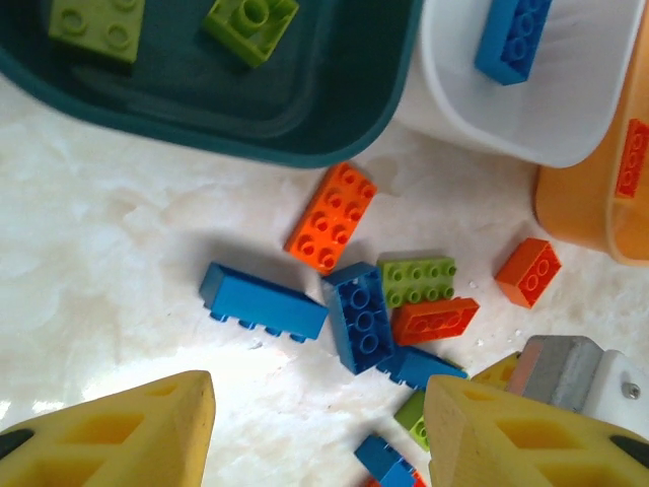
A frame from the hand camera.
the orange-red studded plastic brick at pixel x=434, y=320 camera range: 28 cm
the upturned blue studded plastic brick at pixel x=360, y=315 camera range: 25 cm
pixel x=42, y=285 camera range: 19 cm
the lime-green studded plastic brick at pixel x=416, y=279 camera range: 27 cm
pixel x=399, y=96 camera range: 18 cm
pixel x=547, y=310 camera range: 37 cm
